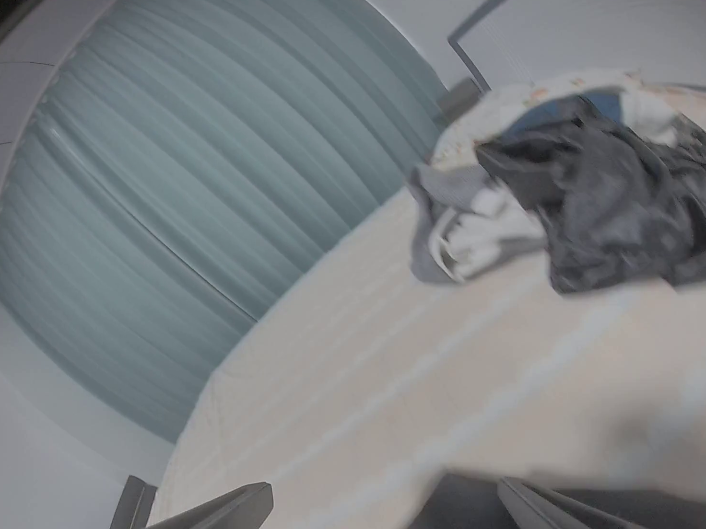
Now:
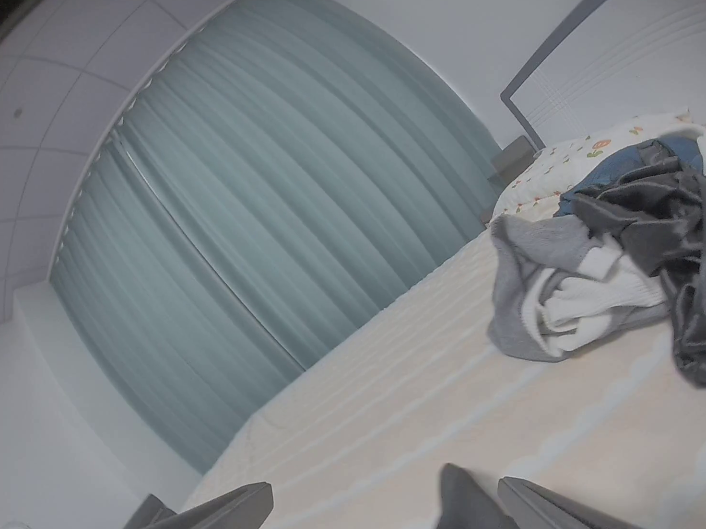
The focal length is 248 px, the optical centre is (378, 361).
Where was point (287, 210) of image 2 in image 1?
[223, 160]
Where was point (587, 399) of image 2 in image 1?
[478, 308]
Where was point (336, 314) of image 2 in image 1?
[283, 262]
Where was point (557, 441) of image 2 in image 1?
[453, 339]
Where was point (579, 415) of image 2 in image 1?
[471, 320]
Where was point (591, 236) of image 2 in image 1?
[489, 181]
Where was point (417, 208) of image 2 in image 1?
[358, 149]
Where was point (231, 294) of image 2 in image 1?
[173, 255]
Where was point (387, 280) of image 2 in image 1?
[331, 223]
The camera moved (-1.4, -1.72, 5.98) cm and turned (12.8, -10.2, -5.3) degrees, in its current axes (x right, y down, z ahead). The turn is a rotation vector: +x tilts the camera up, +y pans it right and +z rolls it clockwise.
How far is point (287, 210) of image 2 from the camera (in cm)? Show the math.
Same point in image 1: (223, 160)
Lens distortion: too large to triangulate
Depth ≈ 116.0 cm
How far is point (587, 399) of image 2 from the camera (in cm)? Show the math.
Same point in image 1: (478, 308)
Lens distortion: too large to triangulate
Depth ≈ 13.7 cm
